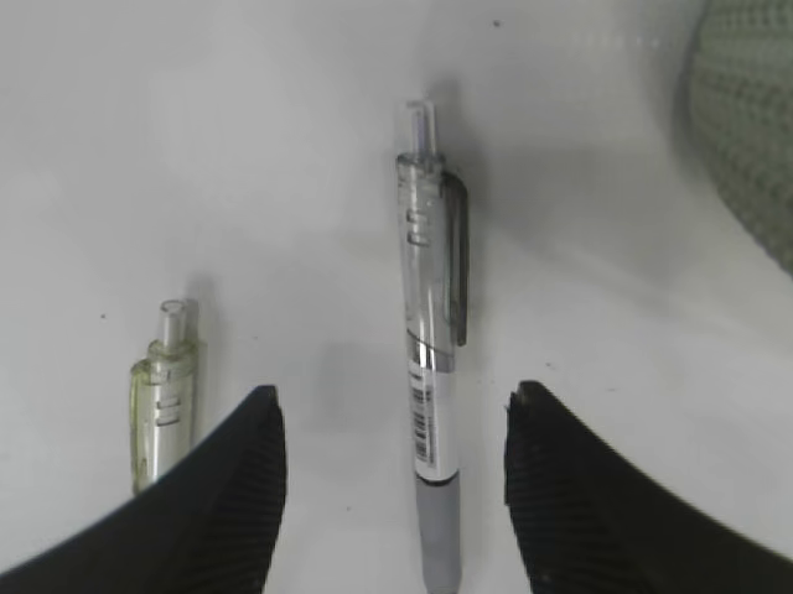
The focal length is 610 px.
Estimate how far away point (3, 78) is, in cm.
13.0
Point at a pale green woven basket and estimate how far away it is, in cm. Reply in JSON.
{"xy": [741, 73], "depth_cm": 9.1}
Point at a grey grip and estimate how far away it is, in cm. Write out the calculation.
Position in the image: (439, 501)
Opposite edges: (420, 534), (458, 533)
Size in pixels = sqrt((458 - 420)^2 + (534 - 533)^2) = 38 px
Real size ≈ 1.0 cm
Distance from the camera = focal length * real size / size in pixels = 610 * 1.0 / 38 = 16.1 cm
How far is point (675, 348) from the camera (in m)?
0.15
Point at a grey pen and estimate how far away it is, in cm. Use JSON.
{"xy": [434, 198], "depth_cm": 13.1}
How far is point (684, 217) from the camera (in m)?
0.14
